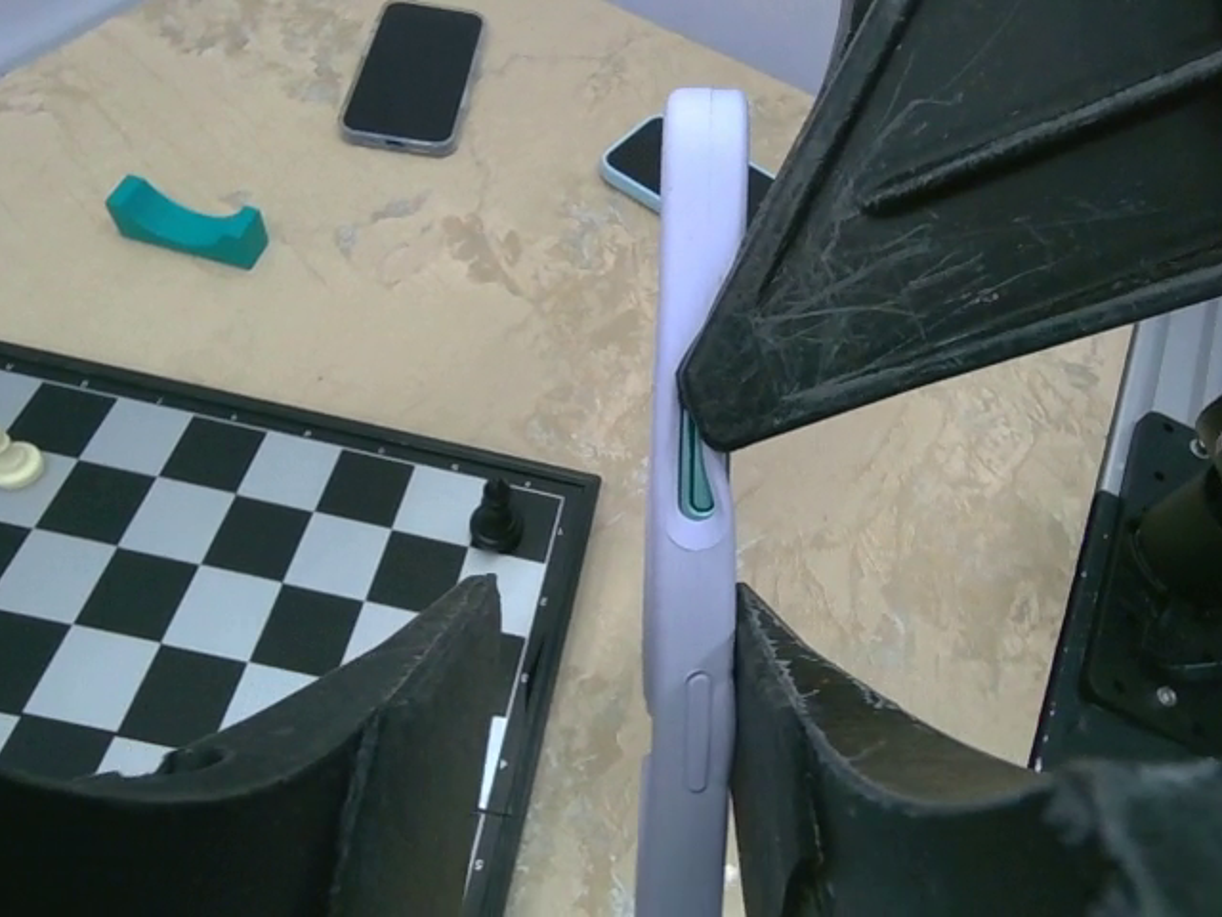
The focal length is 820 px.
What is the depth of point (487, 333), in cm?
46.0
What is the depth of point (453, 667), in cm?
11.3
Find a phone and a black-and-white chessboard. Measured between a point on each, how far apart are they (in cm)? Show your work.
Phone: pixel (415, 75), depth ≈ 55.2 cm
Black-and-white chessboard: pixel (230, 539), depth ≈ 35.3 cm
Gap in the image plane ≈ 29.7 cm
Depth gap = 55.2 − 35.3 = 19.9 cm
Total distance = √(gap in the image plane² + depth gap²) = √(29.7² + 19.9²) = 35.8 cm
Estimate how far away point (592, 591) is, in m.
0.390
